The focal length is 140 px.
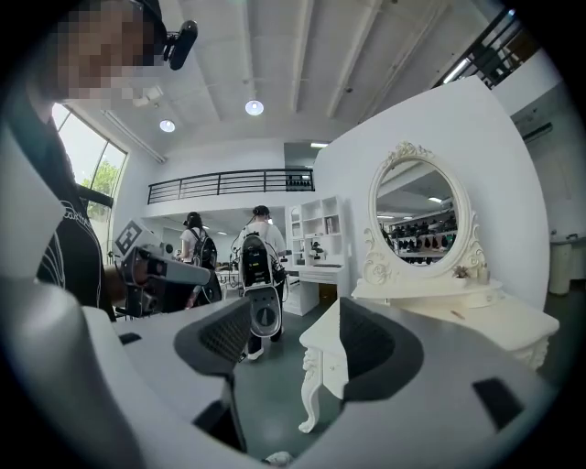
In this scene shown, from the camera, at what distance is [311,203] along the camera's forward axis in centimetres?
244.5

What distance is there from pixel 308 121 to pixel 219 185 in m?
3.94

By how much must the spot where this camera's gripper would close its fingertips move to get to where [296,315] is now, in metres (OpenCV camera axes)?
(0.078, 1.342, 2.013)

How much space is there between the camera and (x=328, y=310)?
0.64 metres

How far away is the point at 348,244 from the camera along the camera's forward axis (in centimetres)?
223.7

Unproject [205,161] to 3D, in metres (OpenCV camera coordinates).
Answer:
(-2.963, -2.438, 3.979)

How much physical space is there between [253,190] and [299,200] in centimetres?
150.0

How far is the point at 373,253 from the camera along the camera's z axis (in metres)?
0.67

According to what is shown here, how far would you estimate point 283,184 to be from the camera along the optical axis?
4.25 meters

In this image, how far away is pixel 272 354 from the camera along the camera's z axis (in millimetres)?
1263

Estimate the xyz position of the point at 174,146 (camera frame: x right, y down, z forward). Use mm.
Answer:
(-4502, -3321, 3800)

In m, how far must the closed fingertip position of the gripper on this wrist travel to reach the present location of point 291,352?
1.77

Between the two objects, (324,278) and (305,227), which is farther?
(305,227)

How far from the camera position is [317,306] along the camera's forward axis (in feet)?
7.71

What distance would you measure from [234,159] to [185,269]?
196.77 inches

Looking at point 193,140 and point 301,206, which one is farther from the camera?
point 193,140

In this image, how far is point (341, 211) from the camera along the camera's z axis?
2114 mm

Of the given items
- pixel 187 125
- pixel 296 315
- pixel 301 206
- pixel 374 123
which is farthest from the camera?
pixel 187 125

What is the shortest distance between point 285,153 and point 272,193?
5.589 ft

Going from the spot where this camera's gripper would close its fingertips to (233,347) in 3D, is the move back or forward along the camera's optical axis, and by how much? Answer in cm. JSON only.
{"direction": "back", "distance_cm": 4.4}

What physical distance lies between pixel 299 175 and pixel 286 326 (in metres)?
4.12

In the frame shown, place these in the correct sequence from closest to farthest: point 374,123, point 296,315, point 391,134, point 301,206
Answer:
point 391,134, point 374,123, point 296,315, point 301,206

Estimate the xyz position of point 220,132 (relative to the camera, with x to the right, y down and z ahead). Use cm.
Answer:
(-257.4, -360.2, 398.2)

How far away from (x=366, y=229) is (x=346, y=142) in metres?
2.21

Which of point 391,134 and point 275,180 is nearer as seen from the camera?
point 391,134

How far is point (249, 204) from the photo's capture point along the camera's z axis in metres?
3.96

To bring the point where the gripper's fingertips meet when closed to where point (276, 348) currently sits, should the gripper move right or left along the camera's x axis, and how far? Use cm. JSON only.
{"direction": "left", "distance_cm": 18.4}
